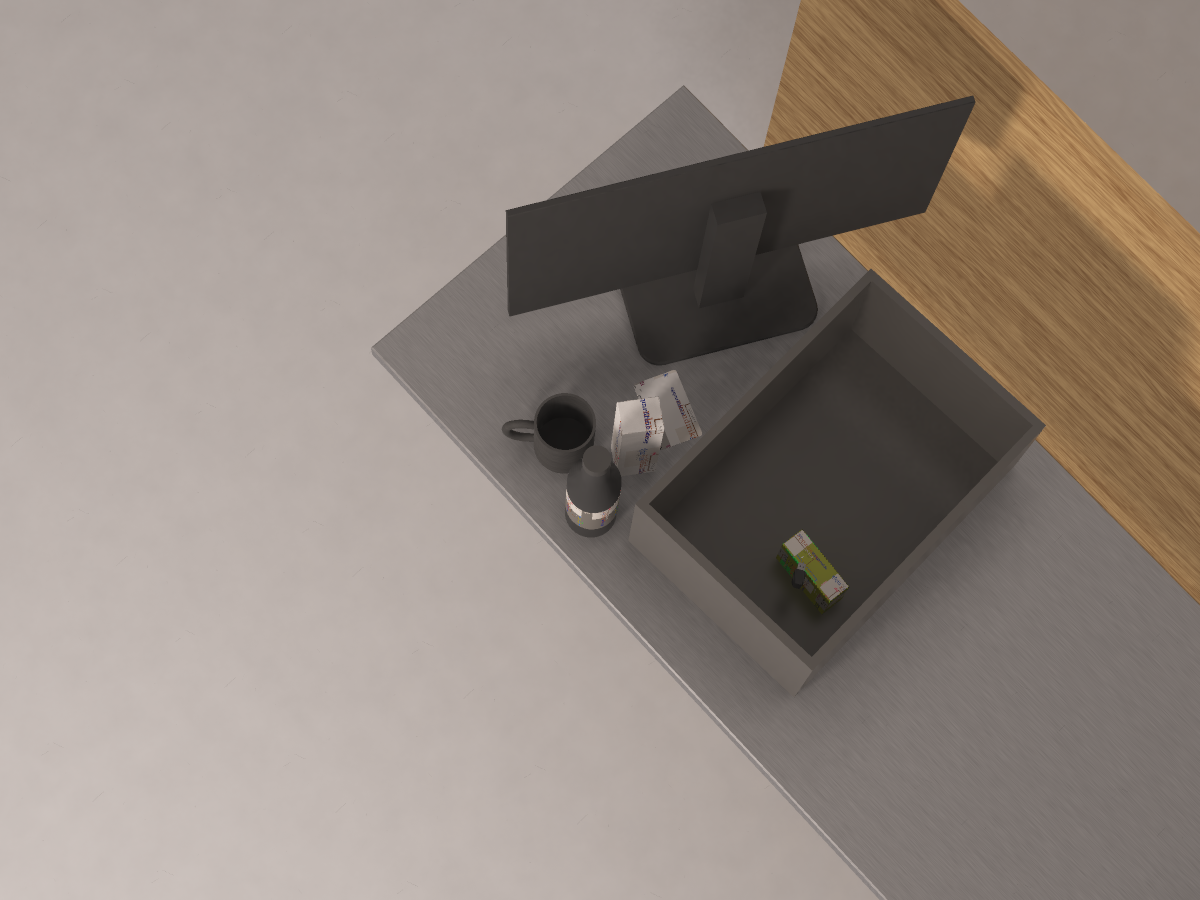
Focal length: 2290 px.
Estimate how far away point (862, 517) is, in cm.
264.3
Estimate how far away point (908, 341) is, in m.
2.60
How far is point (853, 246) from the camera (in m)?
3.36
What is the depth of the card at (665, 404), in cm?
278.1
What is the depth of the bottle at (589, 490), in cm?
250.2
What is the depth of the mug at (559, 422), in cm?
264.5
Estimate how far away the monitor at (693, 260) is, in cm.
265.4
